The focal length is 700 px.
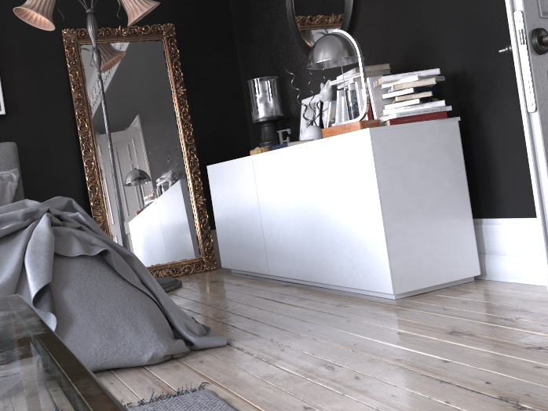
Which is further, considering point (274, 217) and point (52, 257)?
point (274, 217)

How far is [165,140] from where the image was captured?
5.94 metres

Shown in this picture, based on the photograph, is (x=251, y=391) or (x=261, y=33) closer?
(x=251, y=391)

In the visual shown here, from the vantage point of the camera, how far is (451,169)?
3691 millimetres

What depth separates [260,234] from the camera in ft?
16.0

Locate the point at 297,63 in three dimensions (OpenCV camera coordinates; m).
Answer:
(0.18, -1.10, 5.38)

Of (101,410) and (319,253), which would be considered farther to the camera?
(319,253)

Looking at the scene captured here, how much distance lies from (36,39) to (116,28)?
2.23 ft

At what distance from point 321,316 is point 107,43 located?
3474 millimetres

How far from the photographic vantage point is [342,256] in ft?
12.8

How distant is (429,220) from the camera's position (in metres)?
3.62

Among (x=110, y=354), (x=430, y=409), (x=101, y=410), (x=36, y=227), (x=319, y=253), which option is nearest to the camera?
(x=101, y=410)

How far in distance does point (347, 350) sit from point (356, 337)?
0.20m

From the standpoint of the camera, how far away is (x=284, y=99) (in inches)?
223

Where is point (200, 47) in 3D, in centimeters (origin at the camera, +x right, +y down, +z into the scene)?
(-66, -143, 622)

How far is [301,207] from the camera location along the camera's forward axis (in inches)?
168

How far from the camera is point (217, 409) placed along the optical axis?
221cm

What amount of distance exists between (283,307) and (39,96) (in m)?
3.02

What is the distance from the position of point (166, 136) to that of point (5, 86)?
1374 mm

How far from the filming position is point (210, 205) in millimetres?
6224

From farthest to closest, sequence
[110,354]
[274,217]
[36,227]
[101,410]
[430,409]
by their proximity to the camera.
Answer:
1. [274,217]
2. [36,227]
3. [110,354]
4. [430,409]
5. [101,410]

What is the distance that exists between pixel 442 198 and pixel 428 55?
892 mm

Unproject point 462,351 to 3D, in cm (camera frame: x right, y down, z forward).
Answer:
(67, 52, 252)
